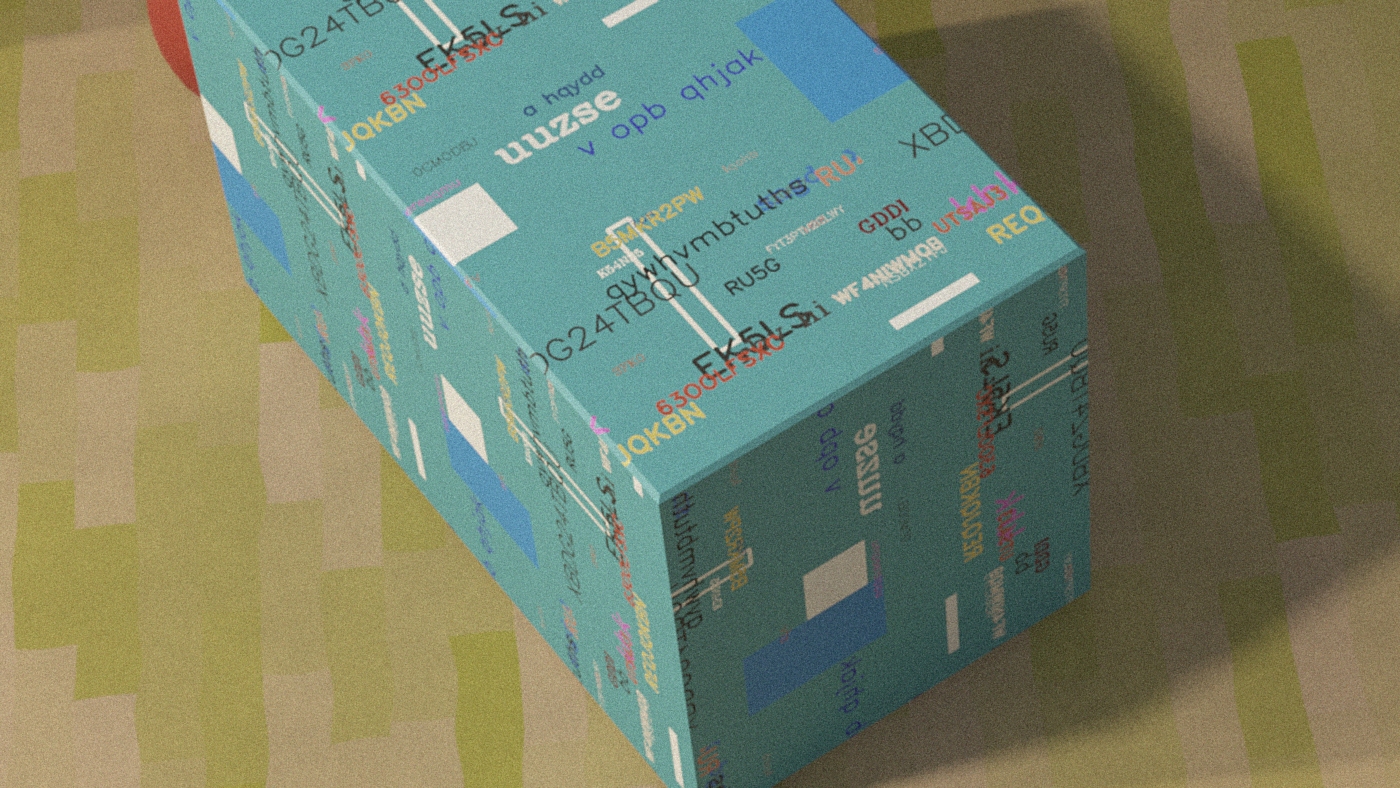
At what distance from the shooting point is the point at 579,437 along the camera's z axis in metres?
0.617

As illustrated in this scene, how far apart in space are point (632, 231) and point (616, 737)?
0.282 feet

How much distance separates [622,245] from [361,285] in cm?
6.0

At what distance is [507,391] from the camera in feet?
2.087

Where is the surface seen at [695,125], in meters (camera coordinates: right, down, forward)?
(-0.001, -0.038, 0.641)

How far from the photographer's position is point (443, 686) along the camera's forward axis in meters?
0.683

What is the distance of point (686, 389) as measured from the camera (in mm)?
612

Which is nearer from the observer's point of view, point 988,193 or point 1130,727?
point 988,193

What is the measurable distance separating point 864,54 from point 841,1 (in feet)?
0.386

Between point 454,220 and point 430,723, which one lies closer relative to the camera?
point 454,220

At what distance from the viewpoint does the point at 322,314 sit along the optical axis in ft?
2.305

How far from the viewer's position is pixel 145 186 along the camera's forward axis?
74.9 cm

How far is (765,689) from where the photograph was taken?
64.8 cm

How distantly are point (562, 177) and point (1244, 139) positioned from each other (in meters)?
0.147

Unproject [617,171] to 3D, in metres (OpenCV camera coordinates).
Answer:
(-0.011, -0.031, 0.637)

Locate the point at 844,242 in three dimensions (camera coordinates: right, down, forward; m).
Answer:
(0.020, -0.021, 0.626)

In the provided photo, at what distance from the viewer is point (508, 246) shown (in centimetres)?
63.0

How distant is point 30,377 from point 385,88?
0.106 m

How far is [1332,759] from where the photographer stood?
2.178 ft
